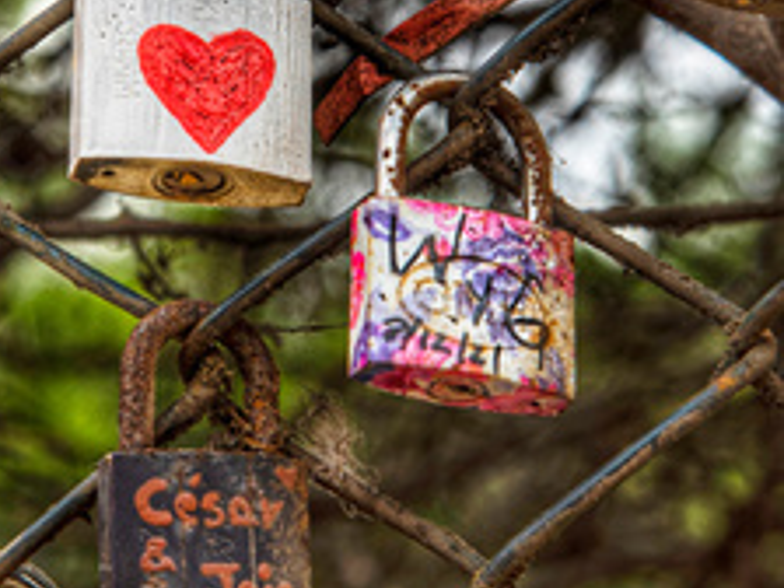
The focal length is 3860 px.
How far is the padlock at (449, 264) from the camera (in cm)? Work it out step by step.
Endpoints: (462, 73), (462, 407)
Actual size ≈ 5.6 cm
Apparent size = 407 − 73 = 334 px
Distance = focal length × actual size ÷ apparent size = 3860 × 5.6 ÷ 334 = 64.7 cm
